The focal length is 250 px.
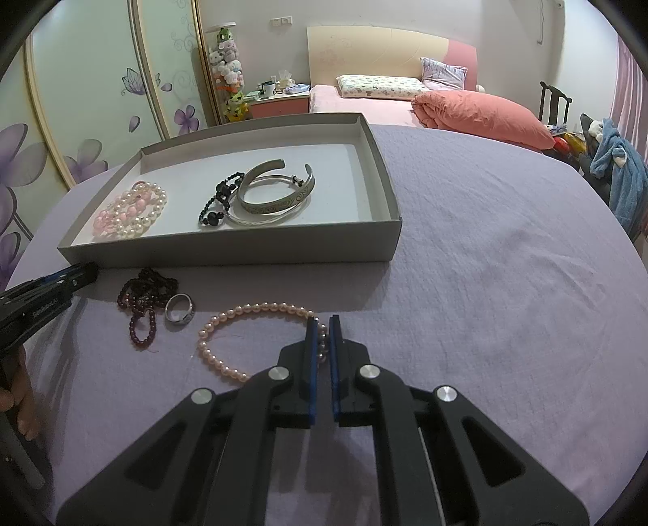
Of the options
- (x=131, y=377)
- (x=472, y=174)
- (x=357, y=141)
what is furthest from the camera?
(x=357, y=141)

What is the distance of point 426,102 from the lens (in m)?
1.02

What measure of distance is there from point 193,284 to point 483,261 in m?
0.20

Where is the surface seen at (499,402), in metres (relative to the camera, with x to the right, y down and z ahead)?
(0.093, 0.073, 0.091)

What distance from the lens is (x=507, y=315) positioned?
4.82 inches

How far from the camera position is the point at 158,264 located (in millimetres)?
156

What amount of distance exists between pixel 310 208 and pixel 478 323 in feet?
0.47

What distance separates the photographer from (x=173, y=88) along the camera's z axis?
3.656 ft

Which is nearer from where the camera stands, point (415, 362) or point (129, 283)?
point (415, 362)

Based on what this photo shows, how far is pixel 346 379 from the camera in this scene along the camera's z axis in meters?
0.07

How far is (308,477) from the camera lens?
3.15 inches

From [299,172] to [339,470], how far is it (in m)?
0.23

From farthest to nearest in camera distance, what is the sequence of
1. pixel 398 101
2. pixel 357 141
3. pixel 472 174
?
pixel 398 101 → pixel 357 141 → pixel 472 174

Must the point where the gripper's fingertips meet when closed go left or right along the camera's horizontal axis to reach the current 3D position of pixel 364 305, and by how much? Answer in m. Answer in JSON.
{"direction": "right", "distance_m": 0.022}

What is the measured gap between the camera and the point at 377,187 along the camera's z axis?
0.602 feet

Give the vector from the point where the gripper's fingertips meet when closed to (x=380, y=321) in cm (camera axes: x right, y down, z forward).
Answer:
(3.0, -0.5, 0.0)

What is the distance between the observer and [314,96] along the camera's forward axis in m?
1.46

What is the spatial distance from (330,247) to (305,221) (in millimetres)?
48

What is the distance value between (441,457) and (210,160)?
1.090 ft

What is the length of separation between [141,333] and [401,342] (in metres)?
0.16

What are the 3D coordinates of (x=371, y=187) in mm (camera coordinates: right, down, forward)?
(41, -64, 200)

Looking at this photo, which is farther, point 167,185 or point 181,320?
point 167,185

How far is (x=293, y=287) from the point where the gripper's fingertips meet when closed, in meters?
0.03

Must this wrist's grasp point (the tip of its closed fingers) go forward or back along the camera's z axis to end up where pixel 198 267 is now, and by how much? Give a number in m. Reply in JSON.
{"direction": "forward", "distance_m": 0.030}

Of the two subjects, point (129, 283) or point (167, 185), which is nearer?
point (129, 283)

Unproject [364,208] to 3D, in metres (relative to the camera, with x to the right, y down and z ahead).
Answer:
(0.032, -0.043, 0.187)

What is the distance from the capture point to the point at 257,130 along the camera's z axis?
270 millimetres
